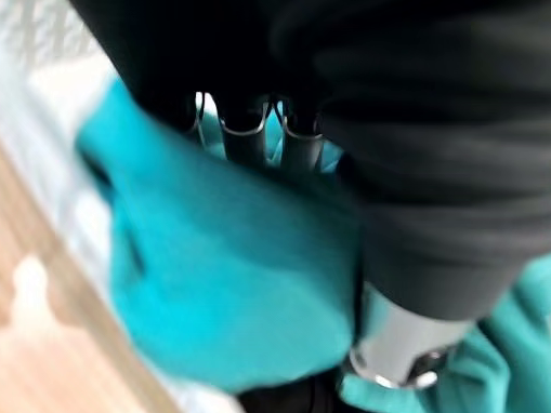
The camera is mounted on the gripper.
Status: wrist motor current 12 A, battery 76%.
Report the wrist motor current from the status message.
The wrist motor current is 12 A.

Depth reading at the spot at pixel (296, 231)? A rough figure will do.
Approximately 0.09 m.

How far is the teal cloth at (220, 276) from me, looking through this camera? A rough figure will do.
Approximately 0.09 m.

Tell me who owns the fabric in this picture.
I can't tell who owns the fabric from the photo.

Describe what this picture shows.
A blurry close-up shows bunched teal fabric with black gripper parts and a dark sleeve-like object ending in a grey cylinder in front of it, and pale and wood-coloured surfaces at the left.

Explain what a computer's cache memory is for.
Cache memory keeps frequently used data close to the processor so it can be accessed faster.

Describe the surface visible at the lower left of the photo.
It's a light brown, wood-coloured surface with a bright patch on it.

